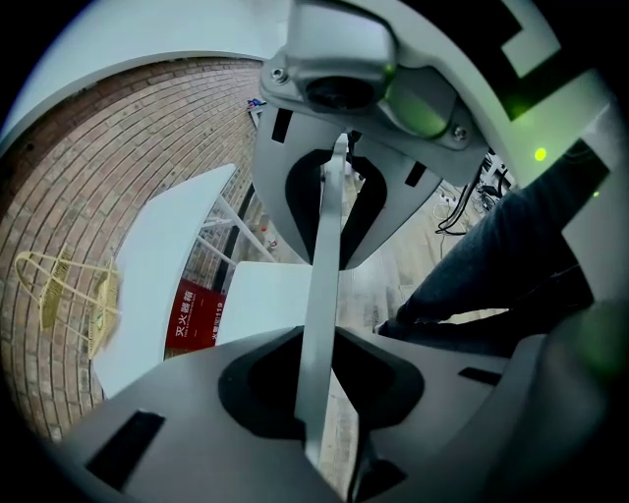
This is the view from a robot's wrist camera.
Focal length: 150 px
So which is further, point (223, 266) or the red sign at (196, 319)? Comparing point (223, 266) with the red sign at (196, 319), the object at greater depth is point (223, 266).
If I'm looking through this camera, how far away is point (201, 325), in cm? Measured from the camera, point (201, 325) is 61.6 cm away.
Quick one: depth of point (196, 285), in cm? The camera sees point (196, 285) at a depth of 62.9 cm.
Depth to point (414, 194), please. Answer in cm. From where the picture was taken, point (414, 194) is about 6.3 cm away.
